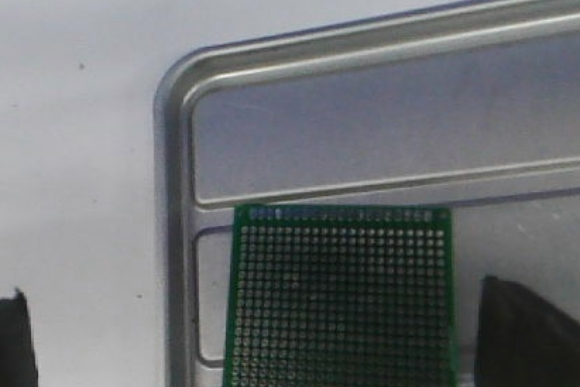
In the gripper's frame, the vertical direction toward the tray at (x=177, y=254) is down.
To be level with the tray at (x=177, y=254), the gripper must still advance 8.3 cm.
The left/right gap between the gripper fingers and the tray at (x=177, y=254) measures 2.3 cm left.
